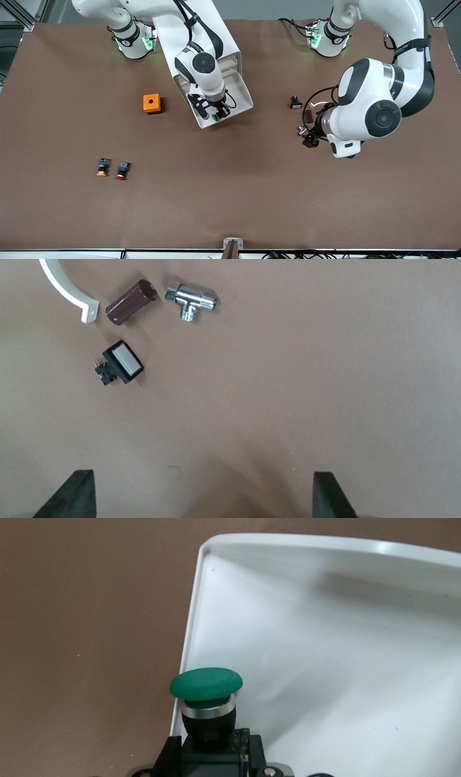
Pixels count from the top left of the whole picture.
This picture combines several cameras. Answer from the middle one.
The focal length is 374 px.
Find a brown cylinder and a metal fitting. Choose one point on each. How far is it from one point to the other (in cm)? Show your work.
Brown cylinder: at (130, 301), depth ≈ 44.1 cm
Metal fitting: at (190, 298), depth ≈ 42.6 cm
Difference in the image plane ≈ 7.3 cm
Depth difference = 44.1 - 42.6 = 1.5 cm
Distance = √(difference in the image plane² + depth difference²) = √(7.3² + 1.5²) = 7.5 cm
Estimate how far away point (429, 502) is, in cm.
46.6
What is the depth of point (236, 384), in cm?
47.4
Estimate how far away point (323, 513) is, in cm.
13.7
